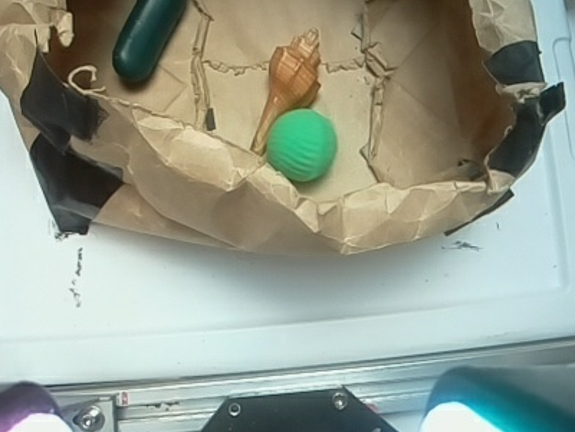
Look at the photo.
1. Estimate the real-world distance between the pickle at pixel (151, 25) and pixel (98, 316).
17.2 cm
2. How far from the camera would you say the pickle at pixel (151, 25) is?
27.3 cm
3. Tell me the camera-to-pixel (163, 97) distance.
28.3 cm
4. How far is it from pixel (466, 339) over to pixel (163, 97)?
22.9 cm
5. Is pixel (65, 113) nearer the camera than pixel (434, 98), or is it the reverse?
Pixel (65, 113)
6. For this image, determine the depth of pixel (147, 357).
26.1 cm
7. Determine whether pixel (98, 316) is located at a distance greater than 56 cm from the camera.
Nope
